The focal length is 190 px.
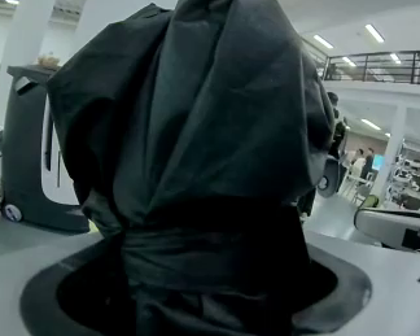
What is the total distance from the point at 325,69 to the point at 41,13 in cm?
703.1

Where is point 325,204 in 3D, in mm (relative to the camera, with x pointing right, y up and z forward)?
(2352, -797, 3750)

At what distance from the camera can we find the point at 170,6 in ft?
6.29

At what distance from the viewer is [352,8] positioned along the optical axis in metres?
4.26

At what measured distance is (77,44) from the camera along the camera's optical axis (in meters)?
1.77

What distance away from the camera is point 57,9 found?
2.65 m

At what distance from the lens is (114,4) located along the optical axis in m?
1.71

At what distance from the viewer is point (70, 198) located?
110.0 cm

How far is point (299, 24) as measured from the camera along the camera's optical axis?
6165 millimetres

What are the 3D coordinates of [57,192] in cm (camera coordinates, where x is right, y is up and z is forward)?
(-94.9, -18.8, 105.1)

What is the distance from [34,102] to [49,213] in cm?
71.0

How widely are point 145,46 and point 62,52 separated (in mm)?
4945

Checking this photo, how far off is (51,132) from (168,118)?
1239 mm

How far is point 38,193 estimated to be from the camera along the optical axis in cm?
100.6
